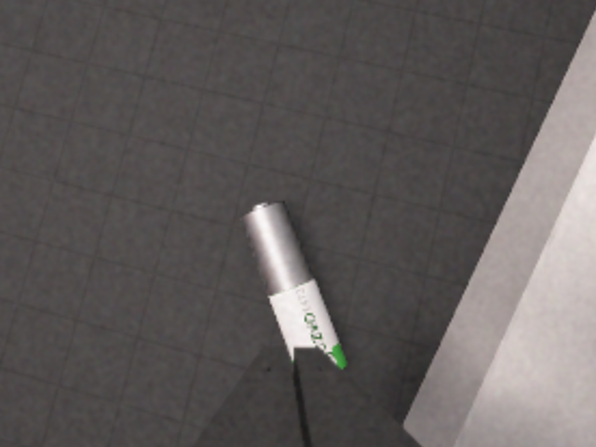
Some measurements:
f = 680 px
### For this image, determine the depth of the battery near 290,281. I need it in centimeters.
19.4 cm

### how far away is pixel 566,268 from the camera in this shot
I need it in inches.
6.0 in

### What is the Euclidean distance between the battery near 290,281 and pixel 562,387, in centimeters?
7.3 cm

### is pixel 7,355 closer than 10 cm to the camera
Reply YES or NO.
NO

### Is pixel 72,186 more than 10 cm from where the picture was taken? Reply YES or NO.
YES

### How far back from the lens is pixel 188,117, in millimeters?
211 mm

